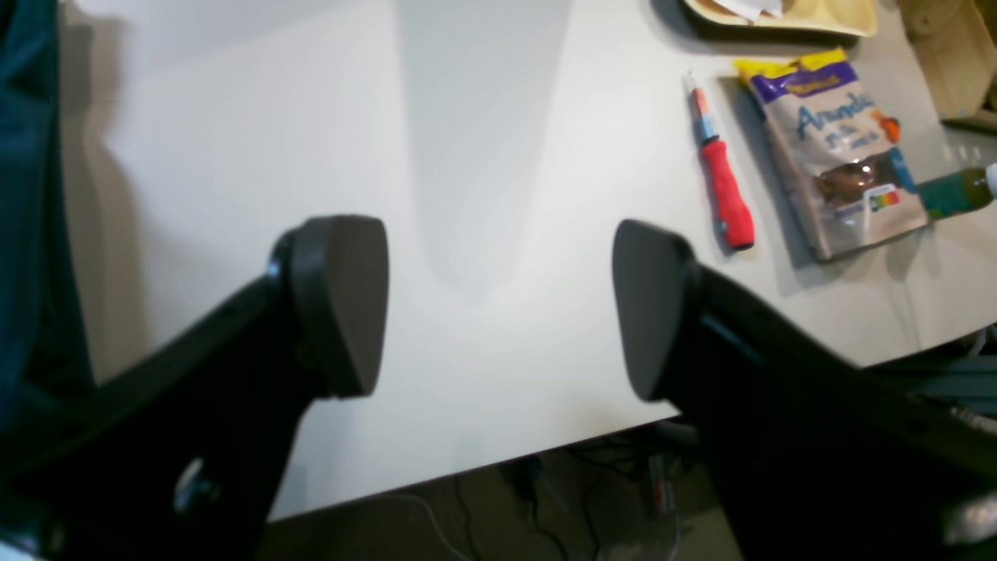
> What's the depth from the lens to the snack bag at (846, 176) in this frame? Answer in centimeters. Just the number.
30.4
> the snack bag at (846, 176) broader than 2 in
Yes
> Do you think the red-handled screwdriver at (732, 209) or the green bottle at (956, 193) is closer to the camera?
red-handled screwdriver
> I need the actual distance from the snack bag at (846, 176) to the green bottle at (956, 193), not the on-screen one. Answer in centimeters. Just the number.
16.4
